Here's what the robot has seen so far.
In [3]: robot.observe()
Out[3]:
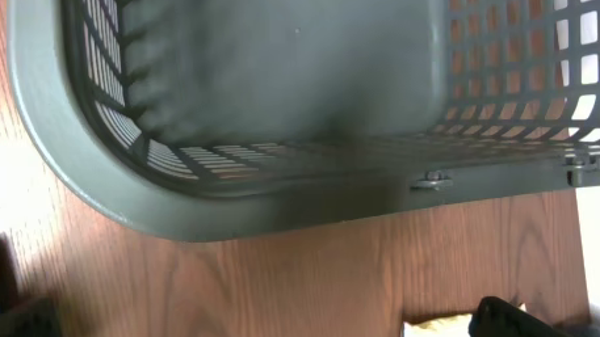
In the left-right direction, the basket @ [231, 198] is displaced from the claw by 0.4 inches to the left.
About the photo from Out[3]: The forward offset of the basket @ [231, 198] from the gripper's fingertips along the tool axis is 3.2 inches.
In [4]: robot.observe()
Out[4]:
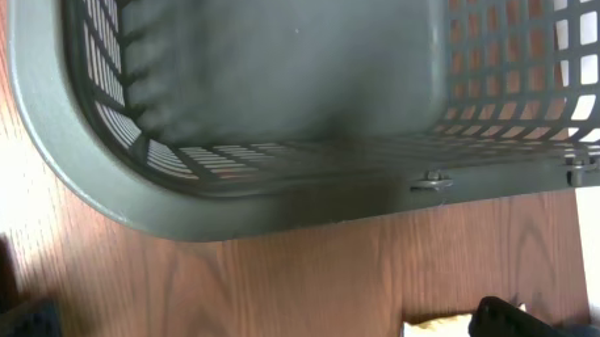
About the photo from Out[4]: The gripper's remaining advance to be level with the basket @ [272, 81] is 14.0 inches.
